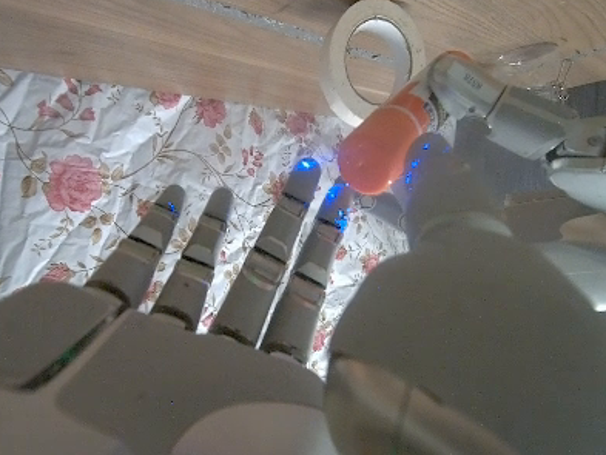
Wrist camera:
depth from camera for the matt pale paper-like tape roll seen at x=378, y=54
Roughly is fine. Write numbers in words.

Five hundred twenty millimetres.

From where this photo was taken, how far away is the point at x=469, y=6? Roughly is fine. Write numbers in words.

Four hundred twenty millimetres.

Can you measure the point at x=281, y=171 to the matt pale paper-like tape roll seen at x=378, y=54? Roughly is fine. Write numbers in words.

Two hundred eighty millimetres.

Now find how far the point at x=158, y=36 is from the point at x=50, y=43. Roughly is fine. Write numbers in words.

One hundred twenty-six millimetres.

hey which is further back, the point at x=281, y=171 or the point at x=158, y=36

The point at x=281, y=171.

